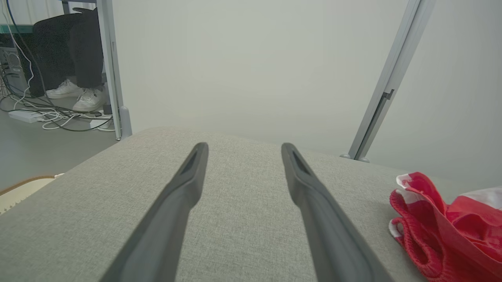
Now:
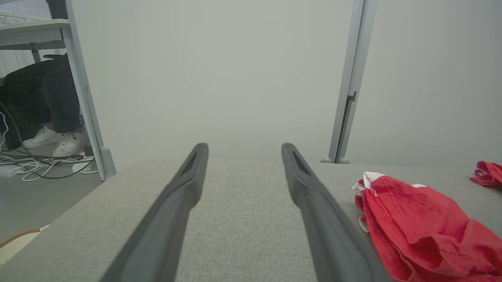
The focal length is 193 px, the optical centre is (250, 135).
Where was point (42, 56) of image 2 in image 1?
[71, 8]
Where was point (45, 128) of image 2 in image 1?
[68, 81]
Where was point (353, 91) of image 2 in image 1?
[390, 88]
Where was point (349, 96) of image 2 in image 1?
[384, 93]
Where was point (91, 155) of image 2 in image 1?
[110, 114]
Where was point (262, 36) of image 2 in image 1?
[303, 12]
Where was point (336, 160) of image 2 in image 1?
[356, 158]
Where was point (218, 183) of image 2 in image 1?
[238, 159]
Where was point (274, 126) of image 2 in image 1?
[297, 113]
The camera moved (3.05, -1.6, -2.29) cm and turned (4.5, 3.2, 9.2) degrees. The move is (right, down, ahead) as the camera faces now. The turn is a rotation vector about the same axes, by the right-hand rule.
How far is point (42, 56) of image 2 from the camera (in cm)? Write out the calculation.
Match in image 1: (71, 8)
Lens distortion: too large to triangulate
Depth by eye ≈ 147.6 cm
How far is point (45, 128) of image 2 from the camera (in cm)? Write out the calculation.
Match in image 1: (68, 81)
Lens distortion: too large to triangulate
Depth by eye ≈ 140.4 cm
